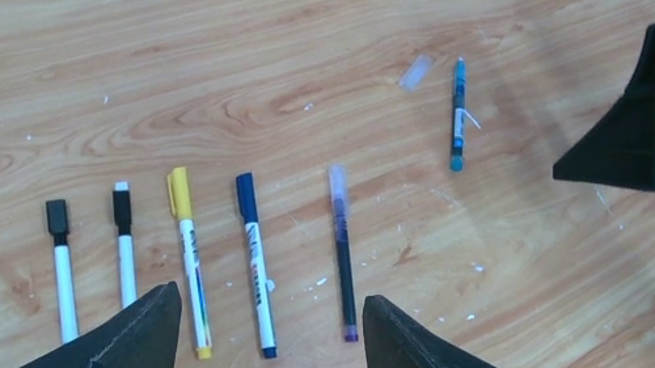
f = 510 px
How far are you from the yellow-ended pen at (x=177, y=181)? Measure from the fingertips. 24.7 centimeters
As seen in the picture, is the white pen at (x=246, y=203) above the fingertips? yes
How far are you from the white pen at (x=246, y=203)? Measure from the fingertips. 24.1 centimeters
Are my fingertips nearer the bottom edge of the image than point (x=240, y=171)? yes
